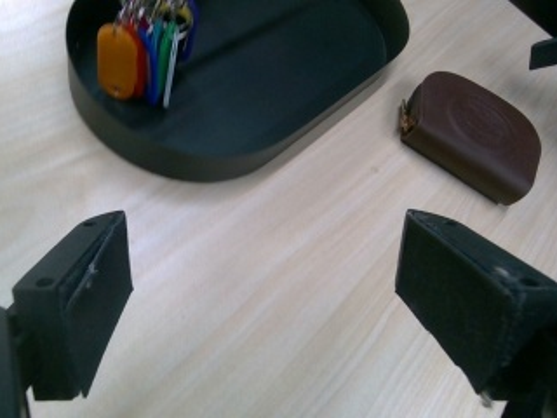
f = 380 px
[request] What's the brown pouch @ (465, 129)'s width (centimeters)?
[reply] 10.6 cm wide.
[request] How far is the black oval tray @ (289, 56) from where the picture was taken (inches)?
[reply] Depth: 11.6 in.
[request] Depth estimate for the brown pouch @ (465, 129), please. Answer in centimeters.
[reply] The depth is 28.1 cm.
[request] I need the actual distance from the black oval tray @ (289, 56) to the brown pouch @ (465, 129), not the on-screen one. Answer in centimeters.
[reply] About 14.4 cm, straight-line.
